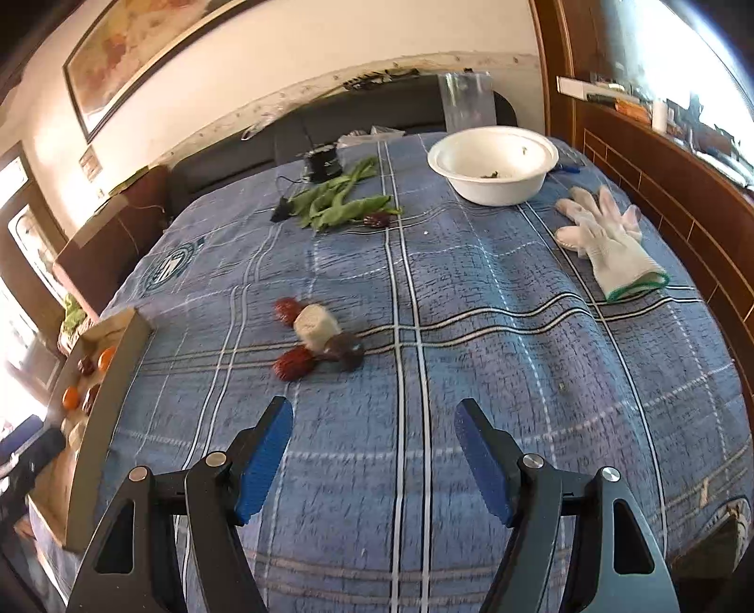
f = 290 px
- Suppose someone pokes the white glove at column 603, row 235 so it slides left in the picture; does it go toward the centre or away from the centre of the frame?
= toward the centre
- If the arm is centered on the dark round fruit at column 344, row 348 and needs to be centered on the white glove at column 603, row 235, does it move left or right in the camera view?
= right
